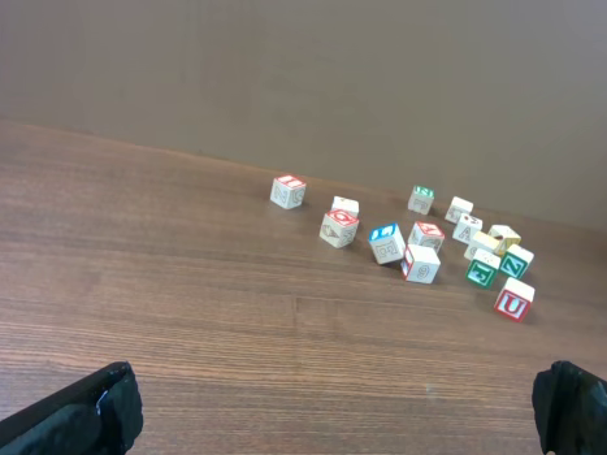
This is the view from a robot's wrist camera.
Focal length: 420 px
width (the pale wooden letter cube at (x=419, y=264))	3.9 centimeters
the red-faced cube at (x=515, y=299) width, estimated	3.2 centimeters
the ringed cube at (x=338, y=228) width across	3.7 centimeters
the pale wooden letter cube at (x=419, y=264) distance to camera	44.5 centimeters
